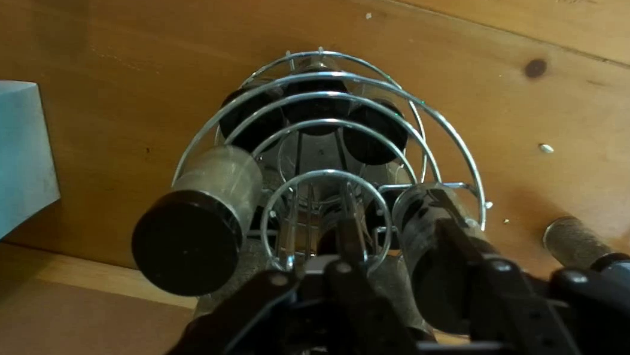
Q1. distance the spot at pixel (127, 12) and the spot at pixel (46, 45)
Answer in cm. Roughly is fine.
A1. 7 cm

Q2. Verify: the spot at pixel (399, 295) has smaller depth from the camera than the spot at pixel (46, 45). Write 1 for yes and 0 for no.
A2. 1

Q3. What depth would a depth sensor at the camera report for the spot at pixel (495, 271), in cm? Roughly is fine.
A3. 12 cm

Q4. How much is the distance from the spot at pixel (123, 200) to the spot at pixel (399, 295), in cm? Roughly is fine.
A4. 29 cm

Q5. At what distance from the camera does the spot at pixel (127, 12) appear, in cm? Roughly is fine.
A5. 35 cm

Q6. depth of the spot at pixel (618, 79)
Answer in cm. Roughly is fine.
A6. 37 cm

